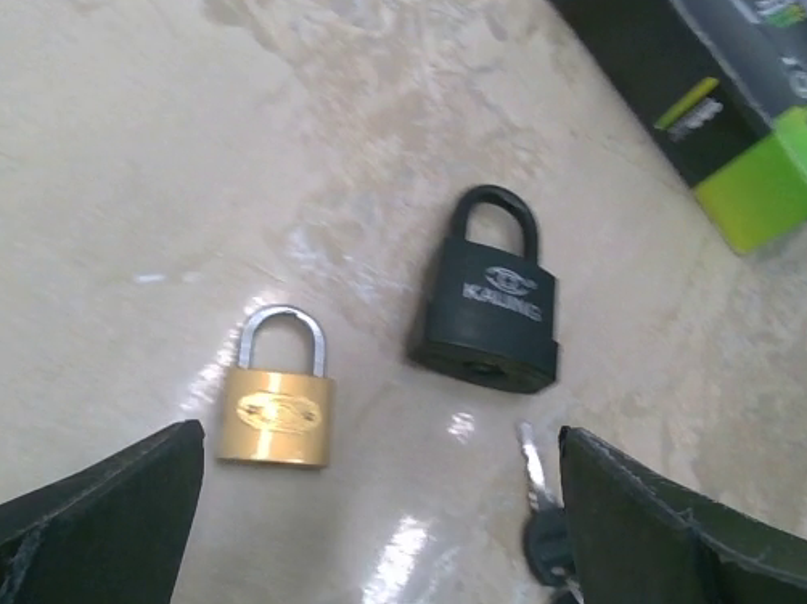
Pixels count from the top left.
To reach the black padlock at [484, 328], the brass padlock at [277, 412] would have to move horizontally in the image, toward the right.
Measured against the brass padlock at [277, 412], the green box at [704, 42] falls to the right in the image.
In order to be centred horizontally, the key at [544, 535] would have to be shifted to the left.
